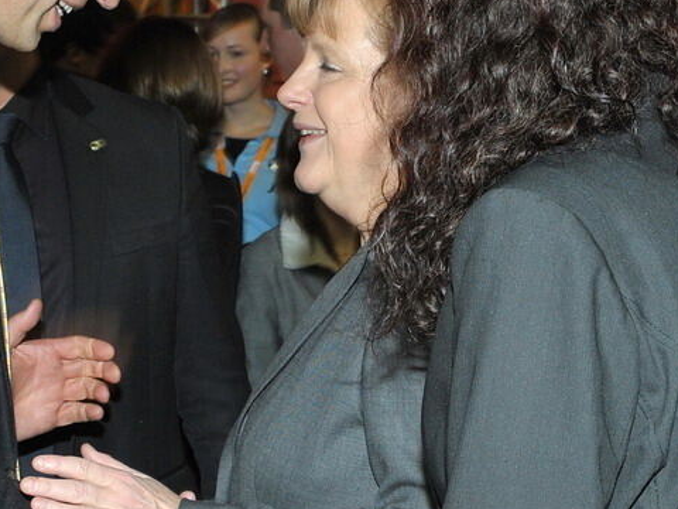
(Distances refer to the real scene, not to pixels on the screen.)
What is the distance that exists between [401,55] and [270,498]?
0.56m

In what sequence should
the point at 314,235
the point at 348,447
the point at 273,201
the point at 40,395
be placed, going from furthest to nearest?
the point at 273,201
the point at 314,235
the point at 40,395
the point at 348,447

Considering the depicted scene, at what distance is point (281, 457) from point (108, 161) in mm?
976

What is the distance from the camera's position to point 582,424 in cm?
107

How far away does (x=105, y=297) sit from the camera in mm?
2300

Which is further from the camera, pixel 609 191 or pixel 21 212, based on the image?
pixel 21 212

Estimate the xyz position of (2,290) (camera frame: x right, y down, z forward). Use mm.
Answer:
(-417, 44, 1672)

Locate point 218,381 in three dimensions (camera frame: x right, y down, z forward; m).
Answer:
(-0.22, 0.23, 2.40)

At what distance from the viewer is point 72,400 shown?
79.9 inches

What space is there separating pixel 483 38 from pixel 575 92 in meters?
0.10

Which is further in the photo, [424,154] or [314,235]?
[314,235]

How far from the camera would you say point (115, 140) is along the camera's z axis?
2.38m

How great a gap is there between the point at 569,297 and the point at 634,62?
24 centimetres

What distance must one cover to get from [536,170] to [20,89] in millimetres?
1431

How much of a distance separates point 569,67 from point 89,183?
4.36 feet

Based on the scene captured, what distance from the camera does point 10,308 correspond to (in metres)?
2.23

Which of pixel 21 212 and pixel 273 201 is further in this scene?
pixel 273 201

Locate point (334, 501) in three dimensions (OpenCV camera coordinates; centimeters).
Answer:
(-1, 27, 149)

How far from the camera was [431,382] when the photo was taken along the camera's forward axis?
122cm

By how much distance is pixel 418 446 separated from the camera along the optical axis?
141 centimetres

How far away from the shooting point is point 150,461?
94.2 inches

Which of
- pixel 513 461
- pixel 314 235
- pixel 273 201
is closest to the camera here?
pixel 513 461

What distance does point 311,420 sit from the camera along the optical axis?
4.98 feet
